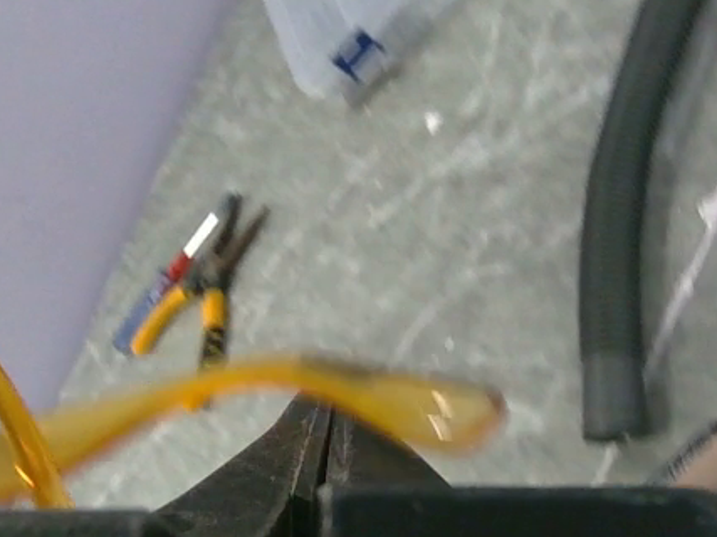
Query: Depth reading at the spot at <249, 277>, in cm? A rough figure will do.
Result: About 51 centimetres.
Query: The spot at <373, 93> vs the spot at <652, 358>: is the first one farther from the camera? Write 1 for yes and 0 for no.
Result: 1
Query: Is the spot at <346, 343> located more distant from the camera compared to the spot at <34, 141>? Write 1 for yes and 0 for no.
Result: 0
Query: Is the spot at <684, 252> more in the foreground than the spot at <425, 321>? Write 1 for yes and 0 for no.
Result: 1
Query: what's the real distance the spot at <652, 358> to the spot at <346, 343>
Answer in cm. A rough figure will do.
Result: About 18 centimetres.
